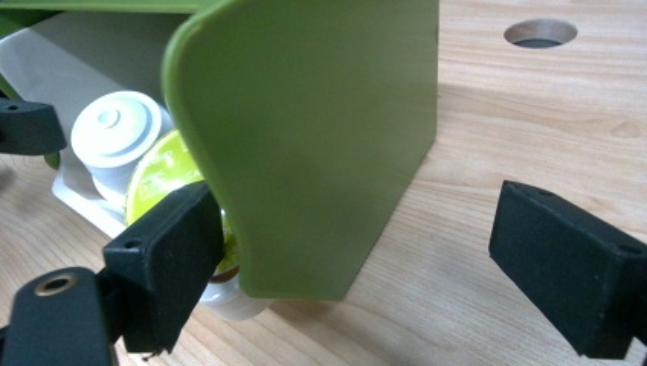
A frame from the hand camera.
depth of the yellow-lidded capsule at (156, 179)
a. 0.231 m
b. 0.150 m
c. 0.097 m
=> c.
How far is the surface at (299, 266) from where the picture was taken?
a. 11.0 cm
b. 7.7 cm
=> a.
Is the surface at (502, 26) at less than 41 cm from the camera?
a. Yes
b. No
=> a.
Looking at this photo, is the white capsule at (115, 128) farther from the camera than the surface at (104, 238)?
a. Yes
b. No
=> b.
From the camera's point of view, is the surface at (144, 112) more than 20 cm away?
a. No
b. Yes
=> a.
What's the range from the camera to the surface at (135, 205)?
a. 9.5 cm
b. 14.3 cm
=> a.
